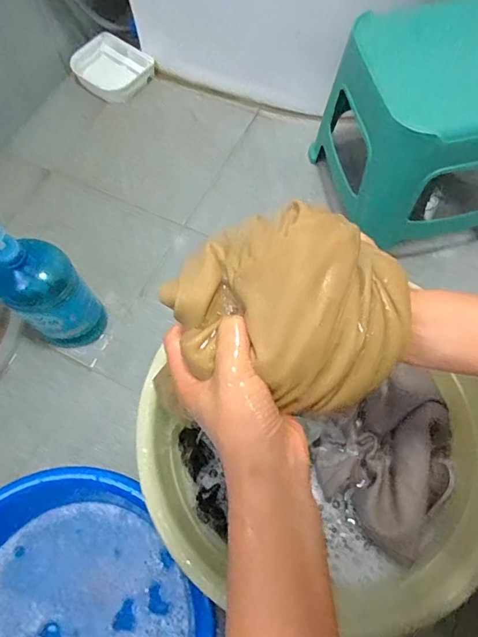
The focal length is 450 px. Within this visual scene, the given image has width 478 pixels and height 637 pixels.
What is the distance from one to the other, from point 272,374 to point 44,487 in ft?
1.392

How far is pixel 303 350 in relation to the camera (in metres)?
0.265

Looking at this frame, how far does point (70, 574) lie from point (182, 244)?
510 millimetres

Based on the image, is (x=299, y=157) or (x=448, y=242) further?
(x=299, y=157)

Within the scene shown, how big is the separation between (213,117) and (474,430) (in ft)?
2.287

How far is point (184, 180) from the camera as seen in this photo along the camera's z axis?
0.829m

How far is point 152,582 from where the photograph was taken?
554 mm

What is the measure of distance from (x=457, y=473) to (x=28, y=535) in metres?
0.532

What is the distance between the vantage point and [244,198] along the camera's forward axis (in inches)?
32.23

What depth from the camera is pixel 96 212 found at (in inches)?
31.62

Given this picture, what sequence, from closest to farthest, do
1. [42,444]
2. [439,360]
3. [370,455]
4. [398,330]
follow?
[398,330] < [439,360] < [370,455] < [42,444]

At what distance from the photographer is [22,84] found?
84.5 centimetres

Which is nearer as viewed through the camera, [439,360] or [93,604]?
[439,360]

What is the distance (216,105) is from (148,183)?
0.208 metres

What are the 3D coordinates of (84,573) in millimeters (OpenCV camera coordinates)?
(-193, 318, 560)

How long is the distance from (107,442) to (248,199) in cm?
47.9

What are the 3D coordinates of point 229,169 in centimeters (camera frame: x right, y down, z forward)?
(-1.8, -27.8, 83.7)

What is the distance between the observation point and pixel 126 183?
0.829 metres

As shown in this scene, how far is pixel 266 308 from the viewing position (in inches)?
10.50

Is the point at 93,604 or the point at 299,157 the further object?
the point at 299,157

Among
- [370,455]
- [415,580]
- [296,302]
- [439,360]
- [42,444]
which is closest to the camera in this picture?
[296,302]

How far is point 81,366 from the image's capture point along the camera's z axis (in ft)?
2.289

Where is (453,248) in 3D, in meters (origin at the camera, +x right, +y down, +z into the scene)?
(0.358, -0.117, 0.750)
